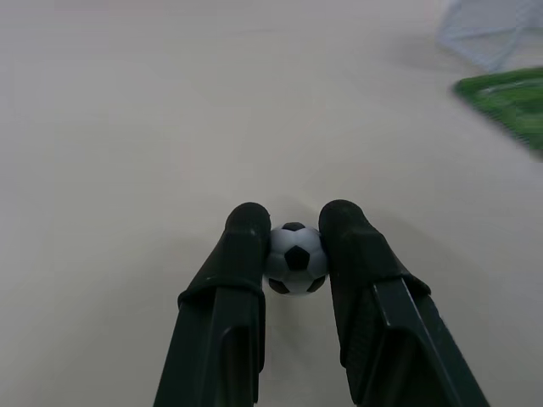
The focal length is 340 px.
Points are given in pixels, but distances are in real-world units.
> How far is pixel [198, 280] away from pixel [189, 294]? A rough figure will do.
3 mm
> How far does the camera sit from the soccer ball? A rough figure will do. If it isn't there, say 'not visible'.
85 mm
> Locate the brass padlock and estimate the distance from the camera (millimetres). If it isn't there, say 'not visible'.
not visible
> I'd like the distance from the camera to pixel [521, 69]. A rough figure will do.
211 mm
